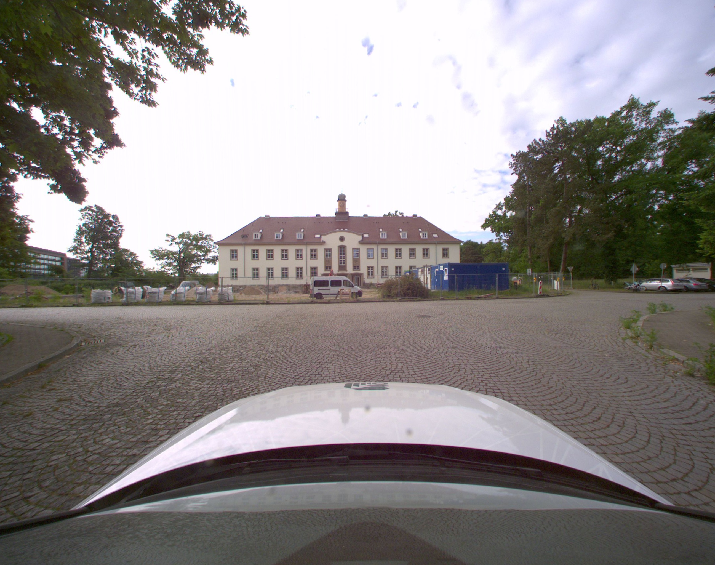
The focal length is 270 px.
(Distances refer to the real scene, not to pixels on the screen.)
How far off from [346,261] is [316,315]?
43.7 meters

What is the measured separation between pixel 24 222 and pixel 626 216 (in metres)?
54.4

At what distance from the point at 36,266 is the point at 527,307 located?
97858 mm

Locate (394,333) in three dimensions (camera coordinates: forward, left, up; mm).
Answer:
(7832, -950, -1509)

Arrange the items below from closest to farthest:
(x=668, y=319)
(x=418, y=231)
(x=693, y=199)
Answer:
(x=668, y=319)
(x=693, y=199)
(x=418, y=231)

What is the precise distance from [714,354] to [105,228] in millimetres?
102044

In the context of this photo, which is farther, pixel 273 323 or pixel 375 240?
pixel 375 240

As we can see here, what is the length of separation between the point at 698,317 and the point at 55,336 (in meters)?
21.7

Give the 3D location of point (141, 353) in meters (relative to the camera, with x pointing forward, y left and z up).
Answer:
(5.98, 4.95, -1.60)

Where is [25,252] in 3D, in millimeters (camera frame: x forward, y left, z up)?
(61906, 78079, 6535)

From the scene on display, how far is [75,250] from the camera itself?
218 ft

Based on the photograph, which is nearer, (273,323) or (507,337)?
(507,337)

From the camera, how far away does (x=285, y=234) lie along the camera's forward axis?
5691cm

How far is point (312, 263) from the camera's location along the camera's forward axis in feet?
181

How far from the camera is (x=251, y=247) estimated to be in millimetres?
54318

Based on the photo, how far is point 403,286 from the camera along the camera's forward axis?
23200mm

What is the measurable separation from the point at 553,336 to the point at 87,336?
46.5ft

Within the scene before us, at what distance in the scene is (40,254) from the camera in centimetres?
6411

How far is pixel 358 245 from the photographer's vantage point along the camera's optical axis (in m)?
55.7

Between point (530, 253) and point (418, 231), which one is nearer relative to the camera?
point (530, 253)

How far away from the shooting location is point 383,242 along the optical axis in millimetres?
55852

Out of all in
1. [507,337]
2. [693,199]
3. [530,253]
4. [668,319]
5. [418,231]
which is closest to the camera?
[507,337]

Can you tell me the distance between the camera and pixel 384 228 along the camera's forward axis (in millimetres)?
60147
